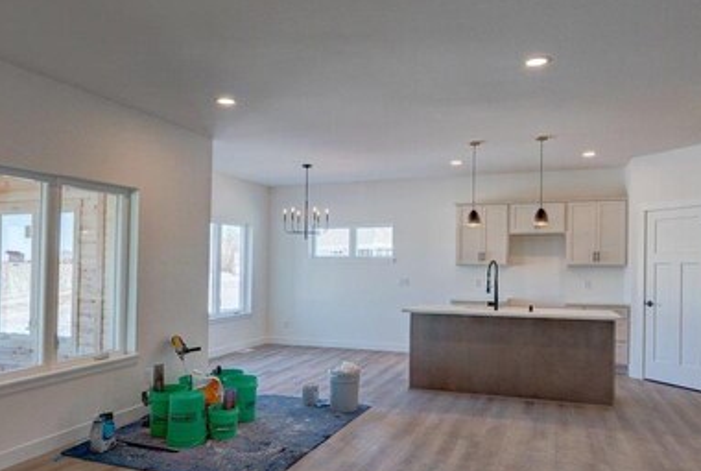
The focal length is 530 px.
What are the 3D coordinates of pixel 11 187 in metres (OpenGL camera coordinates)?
(-2.49, 0.34, -4.02)

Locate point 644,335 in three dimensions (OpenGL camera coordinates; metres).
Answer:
(3.67, -1.25, -6.41)

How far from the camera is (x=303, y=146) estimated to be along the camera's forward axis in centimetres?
627

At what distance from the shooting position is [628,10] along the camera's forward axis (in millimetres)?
2858

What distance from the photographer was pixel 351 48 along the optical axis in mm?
3453

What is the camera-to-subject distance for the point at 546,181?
7.67 meters

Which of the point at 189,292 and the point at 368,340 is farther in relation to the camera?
the point at 368,340

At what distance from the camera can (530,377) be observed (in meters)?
5.51

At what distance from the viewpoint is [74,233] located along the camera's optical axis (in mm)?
4455

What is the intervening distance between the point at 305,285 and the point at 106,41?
6216 millimetres

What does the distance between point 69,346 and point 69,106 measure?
6.24ft

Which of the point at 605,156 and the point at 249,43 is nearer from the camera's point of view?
the point at 249,43

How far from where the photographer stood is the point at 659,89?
13.4 ft

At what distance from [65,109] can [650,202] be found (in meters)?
6.32

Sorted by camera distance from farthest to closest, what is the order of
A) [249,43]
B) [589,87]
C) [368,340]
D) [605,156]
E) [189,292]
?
1. [368,340]
2. [605,156]
3. [189,292]
4. [589,87]
5. [249,43]

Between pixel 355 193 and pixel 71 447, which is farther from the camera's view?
pixel 355 193

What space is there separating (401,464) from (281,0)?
119 inches

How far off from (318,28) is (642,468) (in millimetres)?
3625

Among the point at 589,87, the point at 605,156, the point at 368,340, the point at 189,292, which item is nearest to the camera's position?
the point at 589,87

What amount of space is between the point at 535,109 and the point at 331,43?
2183 mm

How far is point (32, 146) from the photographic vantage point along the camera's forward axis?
3.92m

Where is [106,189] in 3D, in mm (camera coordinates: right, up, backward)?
(-2077, 380, -4624)

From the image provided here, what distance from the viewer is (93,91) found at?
4.36 meters
